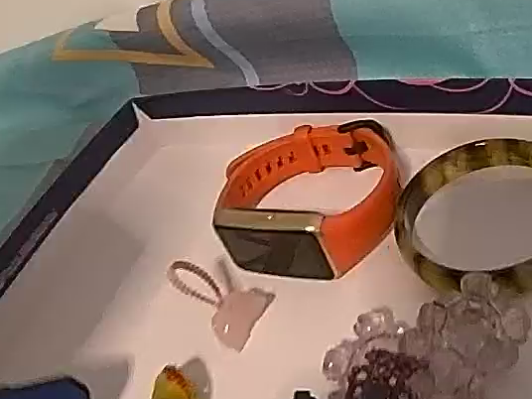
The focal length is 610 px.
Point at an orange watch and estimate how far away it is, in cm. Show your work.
Location: (267, 241)
Opposite edges: (214, 213), (398, 194)
Size in the image = √((398 - 214)² + (213 - 194)²) = 185 px
Real size ≈ 6.1 cm
Depth = focal length · real size / size in the image = 610 · 6.1 / 185 = 20.1 cm
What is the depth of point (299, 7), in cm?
28.2
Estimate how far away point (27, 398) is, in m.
0.17
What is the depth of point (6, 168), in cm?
38.5
